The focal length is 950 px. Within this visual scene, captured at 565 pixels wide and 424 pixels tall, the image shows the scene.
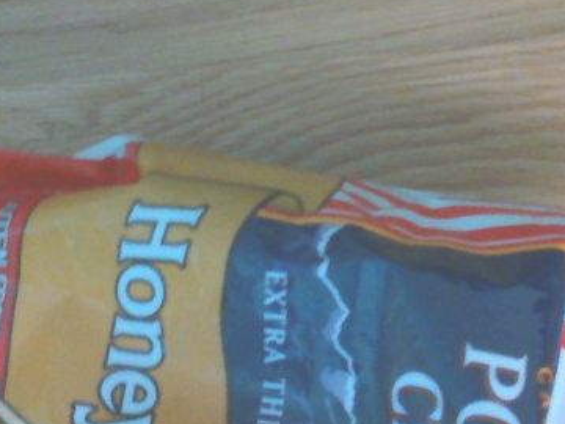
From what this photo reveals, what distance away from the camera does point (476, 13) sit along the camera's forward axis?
227 mm

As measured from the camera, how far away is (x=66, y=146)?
23.1cm

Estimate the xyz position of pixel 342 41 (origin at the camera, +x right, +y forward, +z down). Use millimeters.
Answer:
(15, 229, -41)

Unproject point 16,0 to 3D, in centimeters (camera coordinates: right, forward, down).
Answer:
(-6.6, 23.5, -5.3)

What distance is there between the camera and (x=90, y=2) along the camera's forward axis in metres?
0.233

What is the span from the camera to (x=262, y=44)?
230 millimetres

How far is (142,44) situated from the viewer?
23.2 cm

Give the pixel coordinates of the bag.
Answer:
(281, 385)

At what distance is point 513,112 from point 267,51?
0.060 meters

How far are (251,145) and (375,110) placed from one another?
3.1 centimetres

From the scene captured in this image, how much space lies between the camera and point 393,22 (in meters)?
0.228

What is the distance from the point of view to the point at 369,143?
0.226m

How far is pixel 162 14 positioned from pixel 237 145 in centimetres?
3.8

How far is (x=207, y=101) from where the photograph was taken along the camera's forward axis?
229 mm
